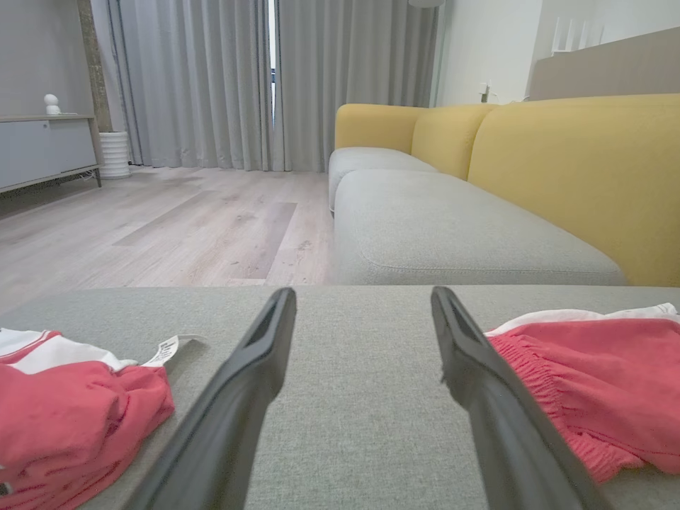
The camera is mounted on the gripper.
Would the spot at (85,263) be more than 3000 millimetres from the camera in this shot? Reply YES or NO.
NO
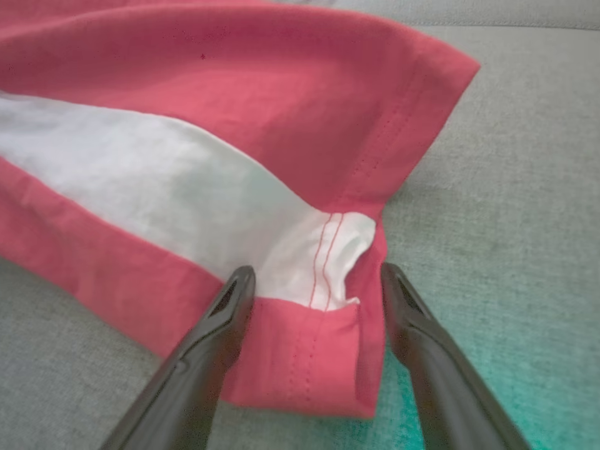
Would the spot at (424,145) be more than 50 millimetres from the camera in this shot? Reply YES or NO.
YES
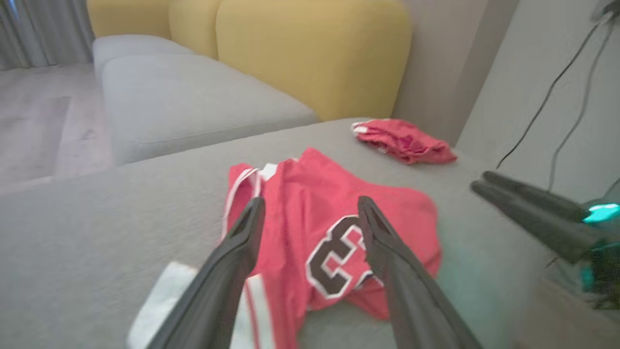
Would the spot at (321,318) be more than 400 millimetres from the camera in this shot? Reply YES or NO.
NO
